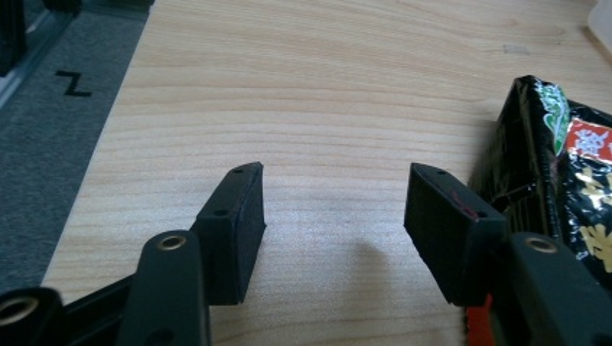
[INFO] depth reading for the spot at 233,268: 2.7 inches
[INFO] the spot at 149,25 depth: 6.2 inches
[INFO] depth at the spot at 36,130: 28.9 inches
